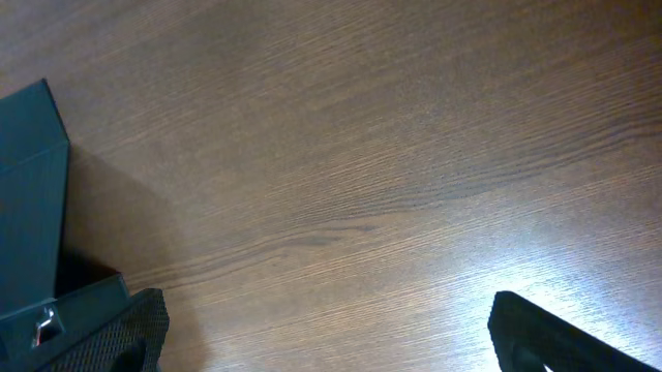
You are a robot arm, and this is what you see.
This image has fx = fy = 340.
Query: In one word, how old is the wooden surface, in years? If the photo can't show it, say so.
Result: Unknown
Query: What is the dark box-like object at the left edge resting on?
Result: A brown wooden surface
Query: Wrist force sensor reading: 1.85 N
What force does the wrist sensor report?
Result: 1.85 N
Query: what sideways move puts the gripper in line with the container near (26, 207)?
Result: Left: 33.8cm.
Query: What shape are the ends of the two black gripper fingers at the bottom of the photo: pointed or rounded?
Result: Rounded
